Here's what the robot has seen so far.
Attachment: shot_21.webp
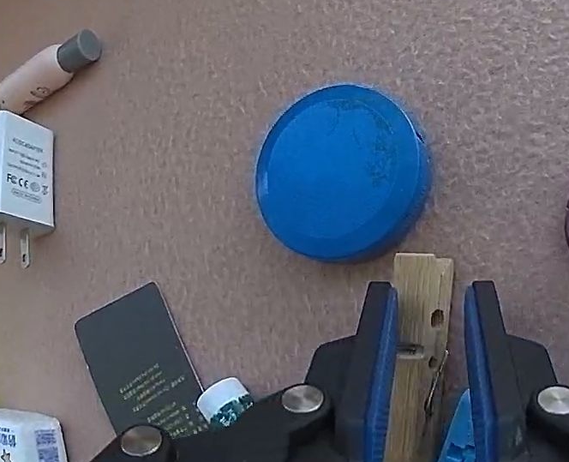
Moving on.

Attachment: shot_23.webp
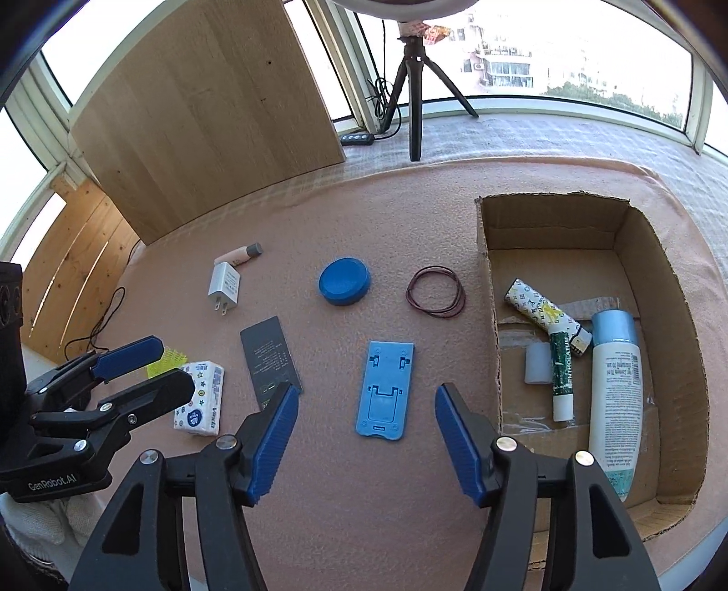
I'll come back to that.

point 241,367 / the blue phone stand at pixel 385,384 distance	153 millimeters.
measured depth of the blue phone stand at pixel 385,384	211 millimeters.
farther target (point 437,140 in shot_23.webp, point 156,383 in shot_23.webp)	Point 437,140 in shot_23.webp.
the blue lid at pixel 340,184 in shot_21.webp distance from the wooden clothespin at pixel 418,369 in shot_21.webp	52 millimeters.
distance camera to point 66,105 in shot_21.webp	233 millimeters.
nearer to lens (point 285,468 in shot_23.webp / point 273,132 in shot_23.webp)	Point 285,468 in shot_23.webp.
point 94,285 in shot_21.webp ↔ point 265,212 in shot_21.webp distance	92 millimeters.
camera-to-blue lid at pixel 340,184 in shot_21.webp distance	139 millimeters.
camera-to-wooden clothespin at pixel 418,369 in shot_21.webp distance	123 millimeters.
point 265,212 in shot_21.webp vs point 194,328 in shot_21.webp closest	Point 265,212 in shot_21.webp.
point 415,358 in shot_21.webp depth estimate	124 millimeters.
